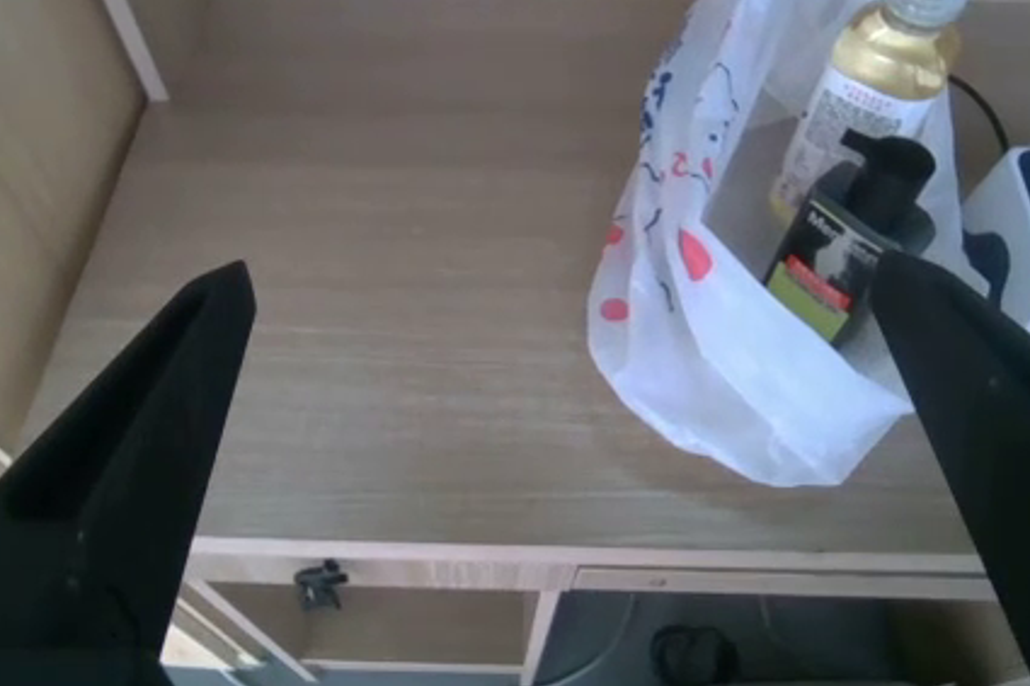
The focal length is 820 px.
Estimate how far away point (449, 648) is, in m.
0.933
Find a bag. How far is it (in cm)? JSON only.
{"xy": [779, 403], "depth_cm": 38.0}
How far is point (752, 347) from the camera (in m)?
0.379
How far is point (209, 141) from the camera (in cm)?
56.5
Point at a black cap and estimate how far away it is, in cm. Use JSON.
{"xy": [897, 170], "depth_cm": 37.6}
